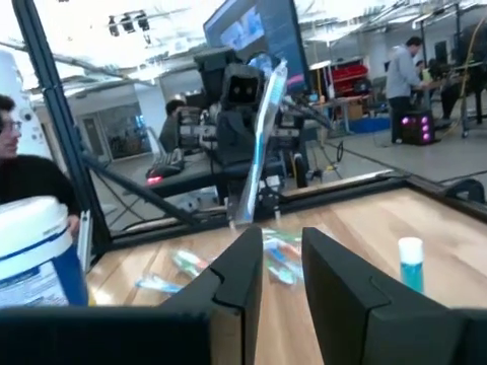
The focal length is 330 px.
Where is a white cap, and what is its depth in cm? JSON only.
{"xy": [411, 251], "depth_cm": 33.7}
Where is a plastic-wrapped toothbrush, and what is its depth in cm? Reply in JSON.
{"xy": [276, 85], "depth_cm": 36.3}
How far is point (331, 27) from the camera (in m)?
5.284
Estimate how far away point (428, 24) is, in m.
5.014
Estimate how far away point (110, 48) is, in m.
4.629
